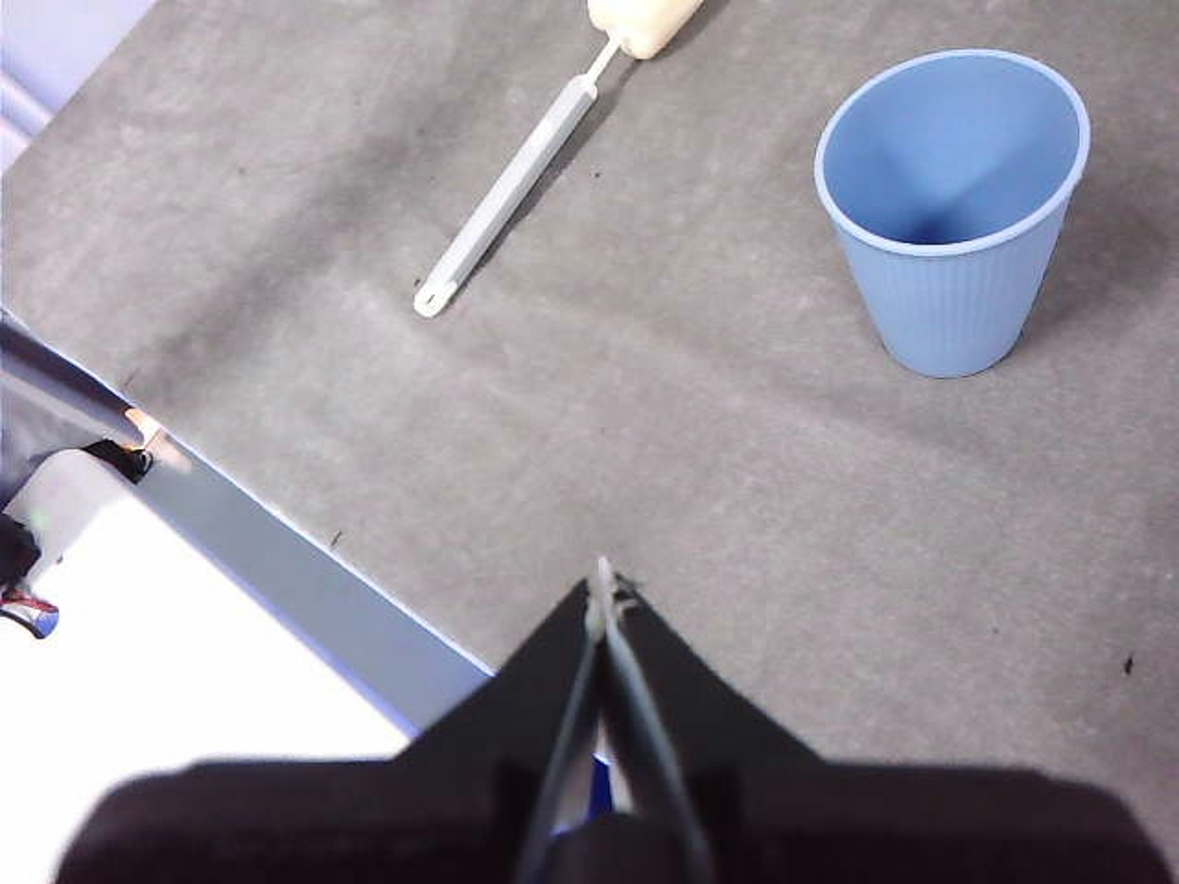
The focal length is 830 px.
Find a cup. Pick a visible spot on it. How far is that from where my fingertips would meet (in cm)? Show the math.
Where the fingertips would meet: pixel (603, 599), depth ≈ 13.4 cm
Cup: pixel (951, 161), depth ≈ 31.8 cm
Forward = object depth - fingertip depth = 31.8 - 13.4 = 18.4 cm
Right of the fingertips ≈ 13.3 cm
Down from the fingertips ≈ -13.2 cm
Straight-line distance = √(forward² + right² + down²) = √(18.4² + 13.3² + (-13.2)²) = 26.3 cm
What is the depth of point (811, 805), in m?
0.055
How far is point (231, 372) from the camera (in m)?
0.499
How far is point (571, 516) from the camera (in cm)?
38.3
